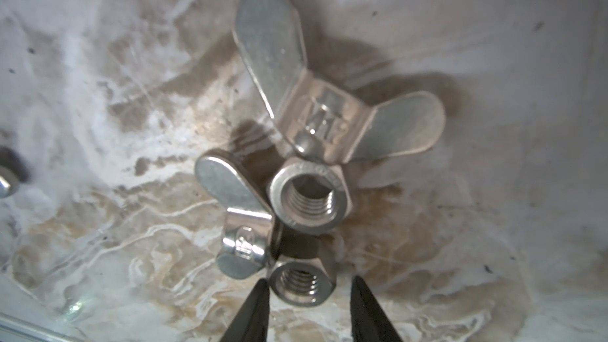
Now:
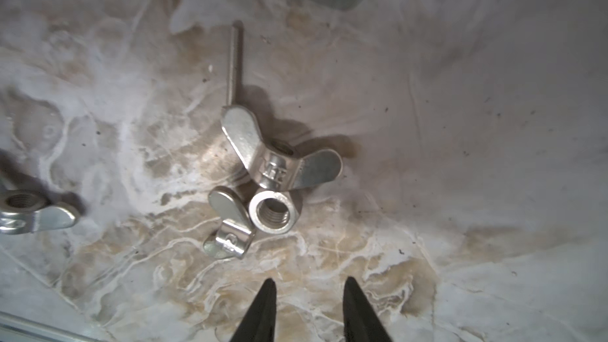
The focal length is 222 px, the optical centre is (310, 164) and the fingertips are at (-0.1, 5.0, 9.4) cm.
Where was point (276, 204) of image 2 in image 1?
[312, 185]
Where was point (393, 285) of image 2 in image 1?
[462, 311]
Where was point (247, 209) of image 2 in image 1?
[264, 190]
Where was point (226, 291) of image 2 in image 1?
[225, 297]
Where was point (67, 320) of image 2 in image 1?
[26, 310]
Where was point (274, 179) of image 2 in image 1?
[323, 140]
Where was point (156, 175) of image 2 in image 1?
[127, 128]
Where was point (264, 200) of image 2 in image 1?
[295, 178]
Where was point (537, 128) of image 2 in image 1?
out of view
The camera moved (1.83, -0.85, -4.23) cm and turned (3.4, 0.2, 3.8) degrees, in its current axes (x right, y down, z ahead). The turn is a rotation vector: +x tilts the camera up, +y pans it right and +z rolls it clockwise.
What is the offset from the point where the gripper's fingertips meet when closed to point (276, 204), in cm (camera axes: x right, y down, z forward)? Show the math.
Match in image 1: (312, 185)
Lens distortion: small
With the camera's turn undone = (312, 185) rotated by (-3.4, -0.2, -3.8) degrees = (313, 198)
Disparity in x = 313 - 276 = 37 px
Pixels from centre = 313 - 310 = 3 px
Depth = (focal length * move right - pixels from centre * move ahead) / disparity = (222 * 1.83 - 3 * (-4.23)) / 37 = (406.26 - (-12.69)) / 37 = 418.95 / 37 = 11.3 cm
Right of the camera = (x - centre x) * depth / focal length = (276 - 310) * 11.3 / 222 = -1.7 cm
Down from the camera = (y - centre y) * depth / focal length = (204 - 164) * 11.3 / 222 = 2.0 cm
From the fingertips = (right, down, depth) - fingertips = (-1.7, 2.0, 11.3) - (-0.1, 5.0, 9.4) = (-1.6, -3.0, 1.9) cm
Between the fingers? no
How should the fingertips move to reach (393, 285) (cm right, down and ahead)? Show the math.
Match in image 1: (462, 311)
Lens distortion: small
With the camera's turn undone = (462, 311) rotated by (-3.4, -0.2, -3.8) degrees = (477, 319)
Disparity in x = 477 - 393 = 84 px
Pixels from centre = 477 - 310 = 167 px
Depth = (focal length * move right - pixels from centre * move ahead) / disparity = (222 * 1.83 - 167 * (-4.23)) / 84 = (406.26 - (-706.41)) / 84 = 1112.67 / 84 = 13.2 cm
Right of the camera: about 4.9 cm
Down from the camera: about 6.7 cm
From the fingertips = (right, down, depth) - fingertips = (4.9, 6.7, 13.2) - (-0.1, 5.0, 9.4) = (5.0, 1.7, 3.8) cm
Between the fingers? no
